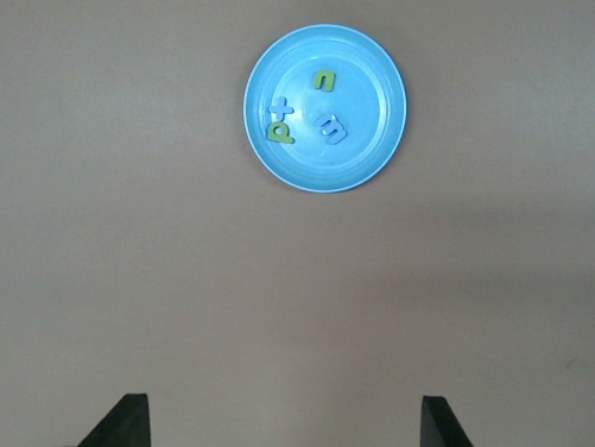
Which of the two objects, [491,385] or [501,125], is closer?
[501,125]

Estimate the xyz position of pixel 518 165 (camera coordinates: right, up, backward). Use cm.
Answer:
(28.4, 7.4, -58.3)

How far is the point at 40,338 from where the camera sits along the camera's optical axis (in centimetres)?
67.1

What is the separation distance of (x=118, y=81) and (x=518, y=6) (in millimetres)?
507

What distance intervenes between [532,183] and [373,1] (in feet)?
0.996

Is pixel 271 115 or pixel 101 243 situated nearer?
pixel 271 115

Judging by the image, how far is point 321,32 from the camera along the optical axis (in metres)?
0.562

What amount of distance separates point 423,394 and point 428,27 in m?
0.487

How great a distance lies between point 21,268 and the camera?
658mm

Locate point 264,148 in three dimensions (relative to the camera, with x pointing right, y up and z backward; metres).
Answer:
(-0.042, 0.095, -0.593)

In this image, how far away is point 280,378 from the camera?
65.0 centimetres

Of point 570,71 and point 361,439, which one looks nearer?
point 570,71

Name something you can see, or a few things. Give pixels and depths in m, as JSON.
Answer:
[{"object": "blue plate", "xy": [365, 137], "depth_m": 0.587}]

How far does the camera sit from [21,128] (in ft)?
2.063

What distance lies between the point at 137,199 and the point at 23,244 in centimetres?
18.0

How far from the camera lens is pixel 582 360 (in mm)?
611

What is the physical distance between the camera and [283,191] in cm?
61.2

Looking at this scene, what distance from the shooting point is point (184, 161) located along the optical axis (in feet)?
2.026
